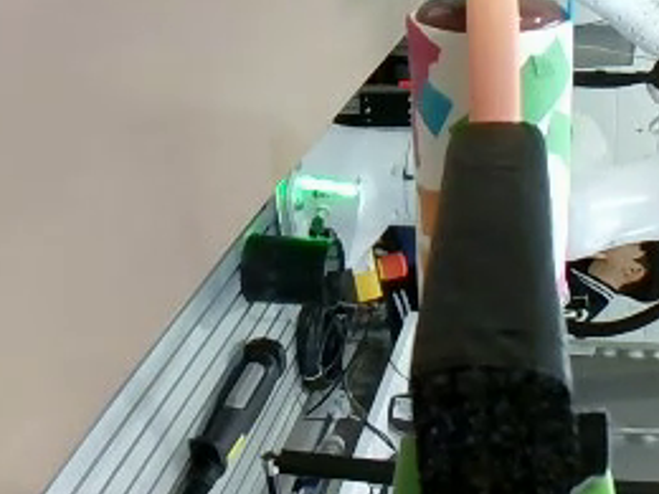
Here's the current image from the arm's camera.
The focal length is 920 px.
nearer to lens (point [206, 148] / point [6, 383]): point [6, 383]
point [328, 6] camera depth (millimeters): 773
farther-by point [607, 62] vs point [198, 95] (millimeters): 2229
deeper object, point [622, 72] vs point [495, 315]: point [622, 72]
point [6, 383] distance from point [198, 95] (millimeters): 233
